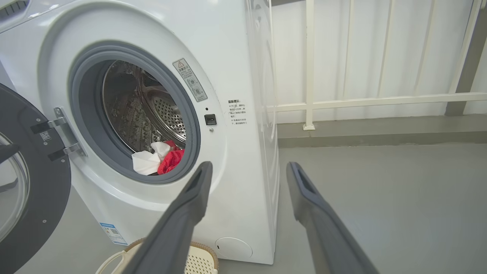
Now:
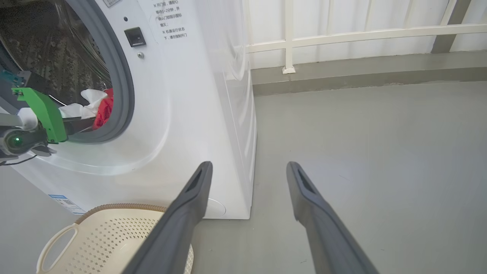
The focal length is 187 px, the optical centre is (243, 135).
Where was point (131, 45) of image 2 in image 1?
[206, 123]
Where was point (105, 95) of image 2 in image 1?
[169, 147]
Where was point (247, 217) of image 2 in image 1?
[271, 262]
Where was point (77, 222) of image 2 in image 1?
[126, 250]
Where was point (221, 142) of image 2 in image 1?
[258, 193]
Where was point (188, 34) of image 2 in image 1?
[247, 122]
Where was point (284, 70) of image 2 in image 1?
[304, 127]
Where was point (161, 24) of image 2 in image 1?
[231, 116]
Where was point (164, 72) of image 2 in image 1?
[226, 141]
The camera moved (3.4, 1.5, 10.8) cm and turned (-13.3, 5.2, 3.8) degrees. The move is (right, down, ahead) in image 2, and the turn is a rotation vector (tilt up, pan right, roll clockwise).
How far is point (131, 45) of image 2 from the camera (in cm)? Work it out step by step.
In image 1: (206, 123)
Lens distortion: small
Corrected for the turn = (206, 123) rotated by (13.3, -5.2, -3.8) degrees = (184, 80)
Shift in x = 184 - 131 = 53 px
Pixels from centre = 184 - 243 = -59 px
Depth = (focal length * move right - pixels from centre * move ahead) / shift = (187 * 3.4 - (-59) * 10.8) / 53 = (635.8 - (-637.2)) / 53 = 1273 / 53 = 24.0 cm
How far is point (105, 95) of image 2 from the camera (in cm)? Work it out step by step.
In image 1: (169, 147)
Lens distortion: small
Corrected for the turn = (169, 147) rotated by (13.3, -5.2, -3.8) degrees = (147, 109)
Shift in x = 147 - 105 = 42 px
Pixels from centre = 147 - 243 = -96 px
Depth = (focal length * move right - pixels from centre * move ahead) / shift = (187 * 3.4 - (-96) * 10.8) / 42 = (635.8 - (-1036.8)) / 42 = 1672.6 / 42 = 39.8 cm
